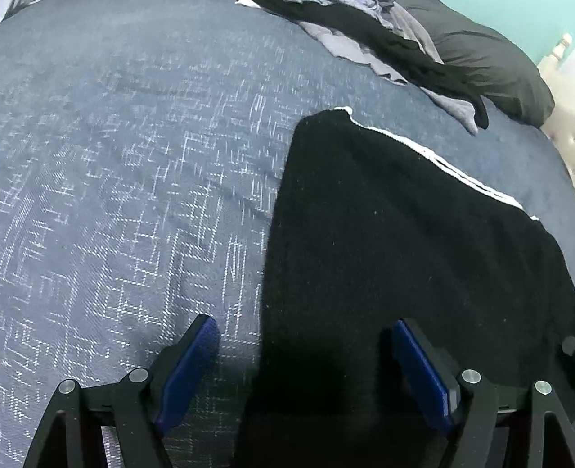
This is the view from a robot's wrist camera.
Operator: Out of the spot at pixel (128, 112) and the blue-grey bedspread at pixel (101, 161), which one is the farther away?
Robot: That would be the spot at pixel (128, 112).
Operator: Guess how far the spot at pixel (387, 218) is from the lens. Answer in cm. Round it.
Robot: 17 cm or so.
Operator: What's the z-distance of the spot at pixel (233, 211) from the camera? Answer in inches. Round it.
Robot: Its depth is about 6 in.
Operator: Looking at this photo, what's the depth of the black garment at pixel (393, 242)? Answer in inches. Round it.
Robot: It's about 6 in away.
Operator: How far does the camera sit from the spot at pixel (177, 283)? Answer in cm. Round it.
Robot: Roughly 13 cm from the viewpoint.
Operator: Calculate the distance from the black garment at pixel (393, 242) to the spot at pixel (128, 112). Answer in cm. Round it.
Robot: Roughly 22 cm in a straight line.
